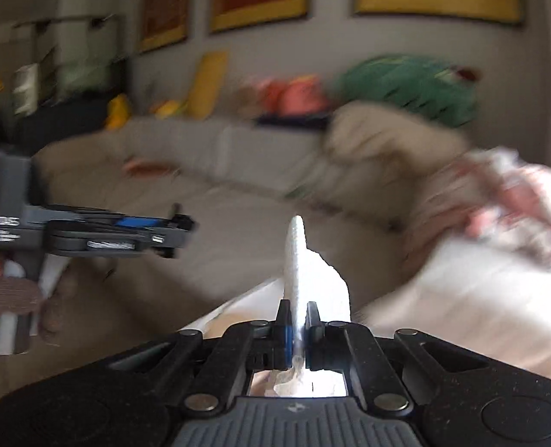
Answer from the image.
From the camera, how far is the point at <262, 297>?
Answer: 23in
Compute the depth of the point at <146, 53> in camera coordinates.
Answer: 83in
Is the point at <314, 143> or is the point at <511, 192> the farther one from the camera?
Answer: the point at <314, 143>
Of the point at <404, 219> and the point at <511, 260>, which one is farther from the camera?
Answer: the point at <404, 219>
